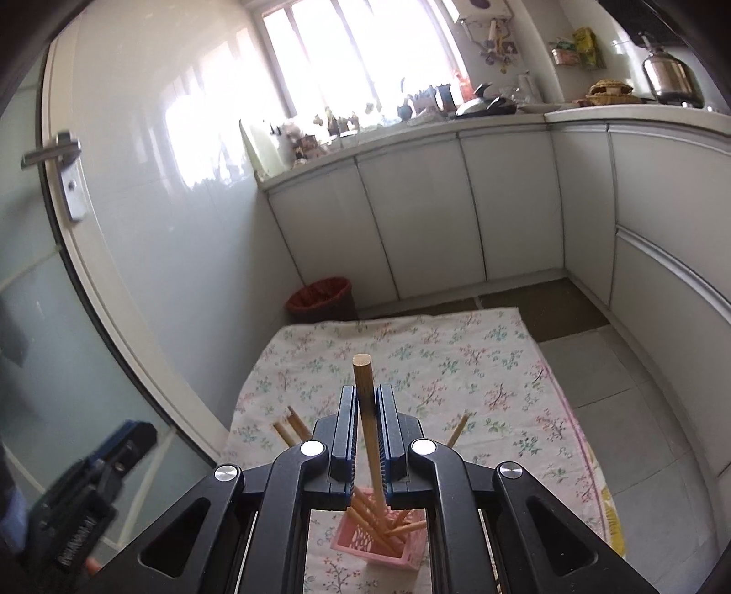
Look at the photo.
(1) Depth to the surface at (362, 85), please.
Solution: 118.0 centimeters
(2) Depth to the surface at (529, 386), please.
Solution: 39.0 centimeters
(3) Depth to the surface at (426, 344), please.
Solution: 56.3 centimeters
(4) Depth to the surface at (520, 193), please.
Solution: 89.1 centimeters
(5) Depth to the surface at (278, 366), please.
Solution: 62.0 centimeters
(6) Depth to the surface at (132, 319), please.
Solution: 33.0 centimeters
